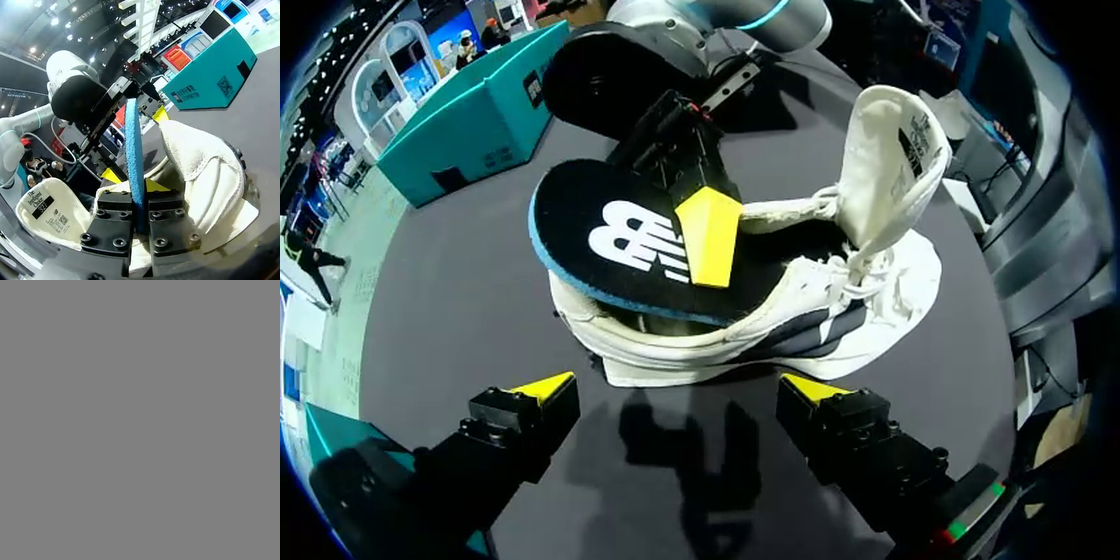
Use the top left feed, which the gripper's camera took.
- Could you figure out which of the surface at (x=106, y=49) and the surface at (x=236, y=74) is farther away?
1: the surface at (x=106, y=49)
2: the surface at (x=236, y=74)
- 1
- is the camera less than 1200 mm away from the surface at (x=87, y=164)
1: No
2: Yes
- 1
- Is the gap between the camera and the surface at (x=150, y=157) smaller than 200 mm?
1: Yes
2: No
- 2
